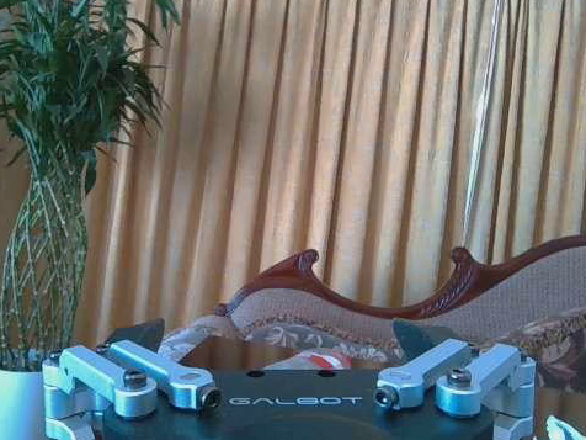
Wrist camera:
[request] In the actual world, the point at (127, 277) is how far from the point at (479, 295)? A rough figure will do.
[reply] 167 centimeters
[request] Of the point at (479, 295) and the point at (291, 158), which has the smaller depth?
[reply] the point at (479, 295)
[request] If I'm looking through this camera, how far away is the point at (150, 276)? A rough figure will do.
[reply] 241 centimeters
